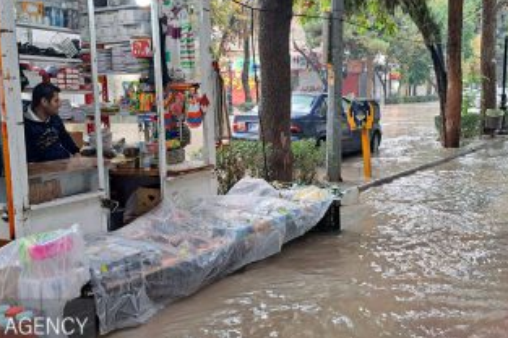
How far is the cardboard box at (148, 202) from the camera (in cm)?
650.0
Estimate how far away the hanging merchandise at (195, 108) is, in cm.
710.9
